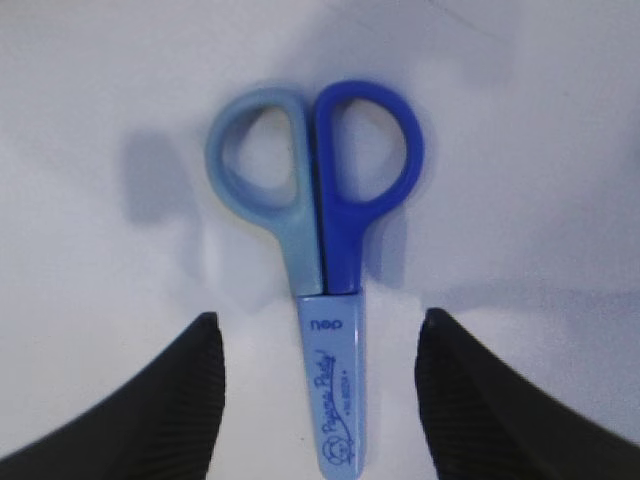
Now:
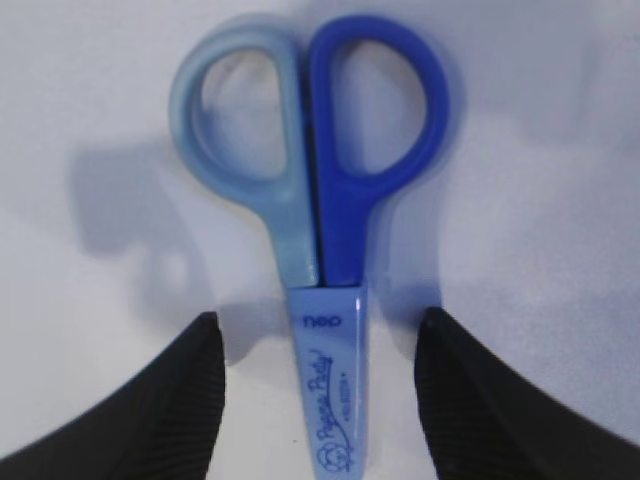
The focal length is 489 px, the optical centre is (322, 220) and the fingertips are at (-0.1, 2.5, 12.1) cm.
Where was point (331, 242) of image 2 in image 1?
[333, 256]
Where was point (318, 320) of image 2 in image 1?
[322, 324]
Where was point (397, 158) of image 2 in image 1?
[384, 189]
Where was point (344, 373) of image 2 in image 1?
[345, 371]
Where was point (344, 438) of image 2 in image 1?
[346, 432]
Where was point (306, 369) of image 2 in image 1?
[313, 367]
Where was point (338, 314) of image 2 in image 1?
[339, 318]
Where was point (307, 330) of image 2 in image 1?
[313, 332]
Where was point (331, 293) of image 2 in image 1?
[333, 300]
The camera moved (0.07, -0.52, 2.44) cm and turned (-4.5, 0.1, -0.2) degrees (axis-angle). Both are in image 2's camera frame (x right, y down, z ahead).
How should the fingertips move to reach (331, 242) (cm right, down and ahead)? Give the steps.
In image 1: (333, 256)
Lens distortion: small
Corrected for the turn = (333, 256) rotated by (4.5, -0.1, 0.2) degrees = (332, 218)
Parallax in y = 218 - 242 = -24 px
Pixels from centre = 218 - 220 = -2 px
Depth = (focal length × move down - pixels from centre × move ahead) / parallax = (489 × (-0.52) - (-2) × 2.44) / (-24) = (-254.28 - (-4.88)) / (-24) = -249.4 / (-24) = 10.4 cm
Right of the camera = (x - centre x) × depth / focal length = (331 - 322) × 10.4 / 489 = 0.2 cm
Down from the camera = (y - centre y) × depth / focal length = (242 - 220) × 10.4 / 489 = 0.5 cm
From the fingertips = (right, down, depth) - fingertips = (0.2, 0.5, 10.4) - (-0.1, 2.5, 12.1) = (0.3, -2.0, -1.7) cm
Between the fingers? no
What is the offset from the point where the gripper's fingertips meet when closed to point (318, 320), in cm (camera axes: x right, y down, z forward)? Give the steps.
In image 1: (322, 324)
Lens distortion: small
Corrected for the turn = (322, 324) rotated by (4.5, -0.1, 0.2) degrees = (321, 284)
Parallax in y = 284 - 320 = -36 px
Pixels from centre = 284 - 220 = 64 px
Depth = (focal length × move down - pixels from centre × move ahead) / parallax = (489 × (-0.52) - 64 × 2.44) / (-36) = (-254.28 - 156.16) / (-36) = -410.44 / (-36) = 11.4 cm
Right of the camera = (x - centre x) × depth / focal length = (318 - 322) × 11.4 / 489 = -0.1 cm
Down from the camera = (y - centre y) × depth / focal length = (320 - 220) × 11.4 / 489 = 2.3 cm
From the fingertips = (right, down, depth) - fingertips = (-0.1, 2.3, 11.4) - (-0.1, 2.5, 12.1) = (0.0, -0.2, -0.7) cm
Between the fingers? yes
